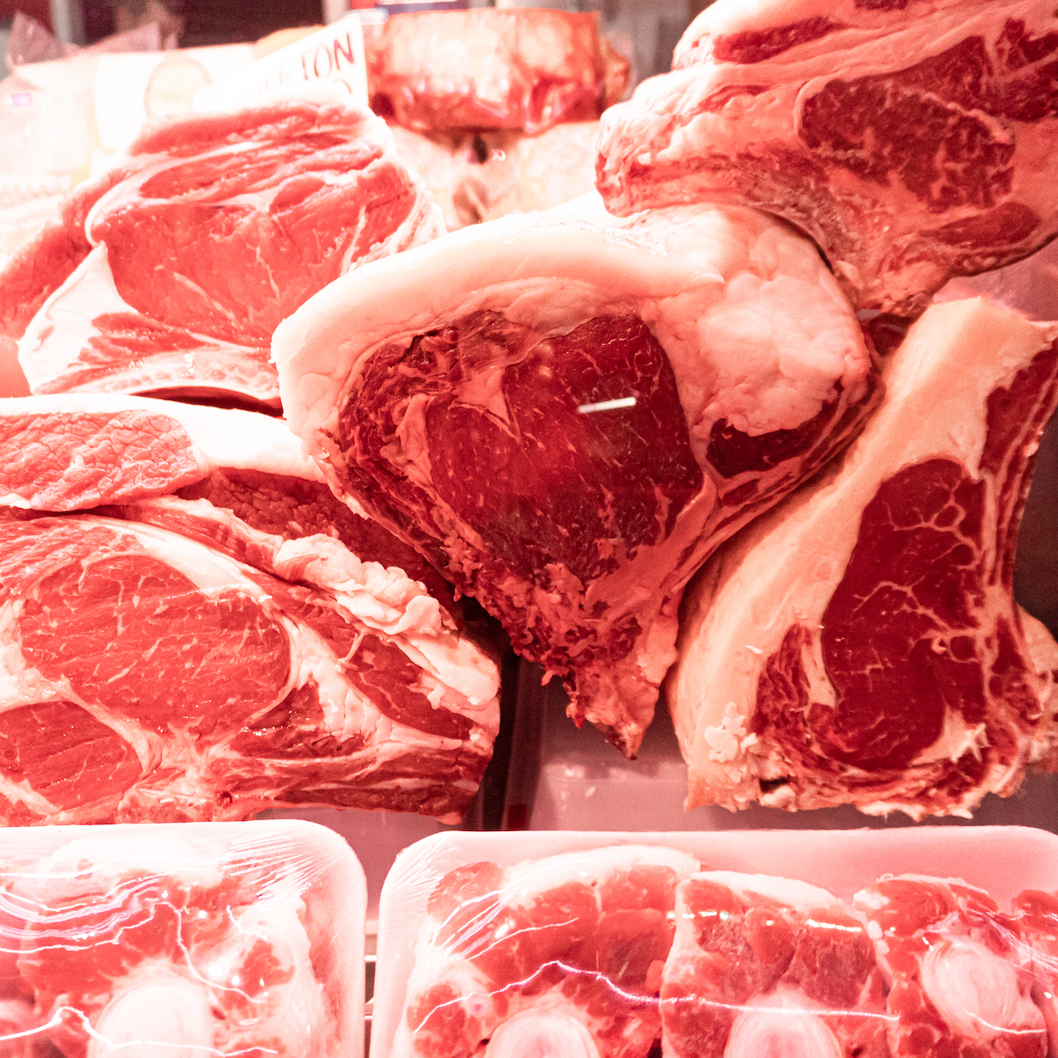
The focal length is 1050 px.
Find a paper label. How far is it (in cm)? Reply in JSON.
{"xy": [304, 65], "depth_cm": 48.7}
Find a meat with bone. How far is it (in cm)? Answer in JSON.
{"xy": [139, 618], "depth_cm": 38.5}
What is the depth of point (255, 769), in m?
0.396
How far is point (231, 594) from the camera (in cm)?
38.4
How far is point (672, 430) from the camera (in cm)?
34.3
